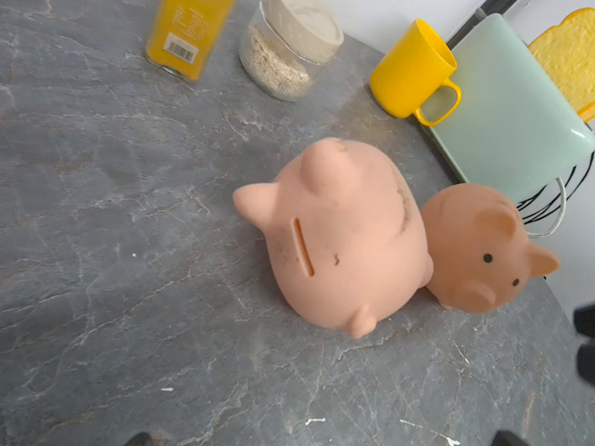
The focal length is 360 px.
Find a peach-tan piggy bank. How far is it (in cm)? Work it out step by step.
Location: (473, 251)
Edge pixels: (427, 288), (518, 213)
Apparent span = √((518 - 427)² + (288 - 213)²) = 118 px
Physical span ≈ 9.9 cm
Depth = focal length · physical span / apparent span = 360 · 9.9 / 118 = 30.2 cm
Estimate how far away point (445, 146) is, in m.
0.531
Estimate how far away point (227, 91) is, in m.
0.322
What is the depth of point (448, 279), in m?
0.313
